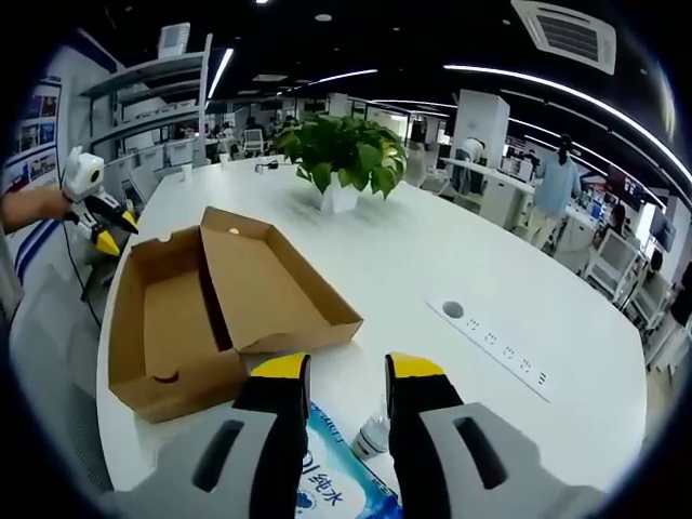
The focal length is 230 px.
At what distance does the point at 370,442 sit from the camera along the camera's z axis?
119 millimetres

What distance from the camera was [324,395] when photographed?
0.225 metres

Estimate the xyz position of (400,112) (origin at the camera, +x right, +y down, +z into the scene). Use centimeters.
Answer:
(148.5, -398.8, 536.9)

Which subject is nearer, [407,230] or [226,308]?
[226,308]

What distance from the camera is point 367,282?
40.6cm

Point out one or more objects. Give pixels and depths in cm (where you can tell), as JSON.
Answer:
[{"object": "clear small bottle", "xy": [373, 434]}, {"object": "blue soft pack", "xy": [341, 476]}, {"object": "potted plant", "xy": [344, 157], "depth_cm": 53.8}]

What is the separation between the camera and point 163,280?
0.336 m

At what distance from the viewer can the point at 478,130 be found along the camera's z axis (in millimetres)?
4054

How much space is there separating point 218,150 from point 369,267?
17.979 feet

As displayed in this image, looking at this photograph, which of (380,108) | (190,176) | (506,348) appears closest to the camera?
(506,348)

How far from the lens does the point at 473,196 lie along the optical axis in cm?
392.6

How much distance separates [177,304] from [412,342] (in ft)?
1.249

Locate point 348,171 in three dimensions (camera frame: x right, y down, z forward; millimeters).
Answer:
(3, -206, 533)

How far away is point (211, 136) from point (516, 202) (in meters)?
6.393

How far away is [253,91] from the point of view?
15.866ft

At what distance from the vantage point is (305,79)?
473.3 cm

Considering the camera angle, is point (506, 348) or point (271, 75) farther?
point (271, 75)

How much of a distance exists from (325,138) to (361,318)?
0.431 meters
